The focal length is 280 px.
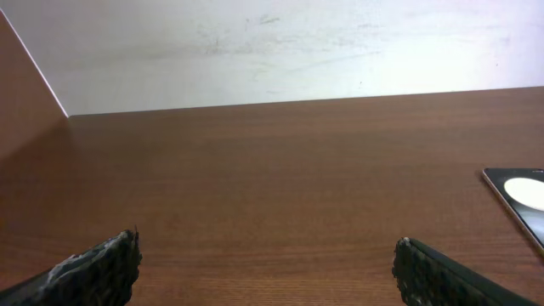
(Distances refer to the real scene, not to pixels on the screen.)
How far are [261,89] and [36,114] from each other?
0.505 meters

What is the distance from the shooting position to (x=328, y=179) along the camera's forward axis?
39.0 cm

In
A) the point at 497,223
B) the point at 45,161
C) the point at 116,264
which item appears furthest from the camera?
the point at 45,161

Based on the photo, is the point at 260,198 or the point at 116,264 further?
the point at 260,198

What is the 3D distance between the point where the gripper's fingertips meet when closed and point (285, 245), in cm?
22.0

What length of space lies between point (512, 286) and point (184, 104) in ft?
2.075

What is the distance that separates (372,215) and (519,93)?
491mm

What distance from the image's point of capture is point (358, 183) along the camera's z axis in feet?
1.237

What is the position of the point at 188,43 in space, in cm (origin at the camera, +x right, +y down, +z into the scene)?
(-17.7, -23.0, 57.6)

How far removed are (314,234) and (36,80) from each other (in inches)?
27.77

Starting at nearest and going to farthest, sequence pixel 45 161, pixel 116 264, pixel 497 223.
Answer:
pixel 116 264
pixel 497 223
pixel 45 161

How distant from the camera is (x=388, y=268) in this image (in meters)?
0.269

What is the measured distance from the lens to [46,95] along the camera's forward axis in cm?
63.8

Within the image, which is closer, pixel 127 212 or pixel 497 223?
pixel 497 223

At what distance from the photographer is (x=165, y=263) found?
0.300 metres

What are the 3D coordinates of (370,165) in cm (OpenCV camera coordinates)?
(14.4, 1.7, 40.7)

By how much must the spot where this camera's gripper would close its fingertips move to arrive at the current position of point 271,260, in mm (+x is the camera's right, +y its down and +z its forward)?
(0, 79, 195)

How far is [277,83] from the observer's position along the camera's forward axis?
0.610 meters

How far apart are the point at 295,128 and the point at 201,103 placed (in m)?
0.255

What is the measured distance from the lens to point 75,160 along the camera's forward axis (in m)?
0.506

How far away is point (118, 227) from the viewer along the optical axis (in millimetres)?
352

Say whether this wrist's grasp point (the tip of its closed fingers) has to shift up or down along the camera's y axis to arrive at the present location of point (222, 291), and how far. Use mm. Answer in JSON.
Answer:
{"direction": "down", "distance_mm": 100}

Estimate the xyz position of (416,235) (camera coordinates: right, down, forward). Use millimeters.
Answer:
(156, 89, 298)

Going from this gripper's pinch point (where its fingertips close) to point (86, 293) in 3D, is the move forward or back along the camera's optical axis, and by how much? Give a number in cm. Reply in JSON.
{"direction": "back", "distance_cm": 2.7}

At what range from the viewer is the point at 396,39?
54.2 cm

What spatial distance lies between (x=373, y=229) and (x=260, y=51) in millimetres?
422

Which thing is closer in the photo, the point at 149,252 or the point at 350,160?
the point at 149,252
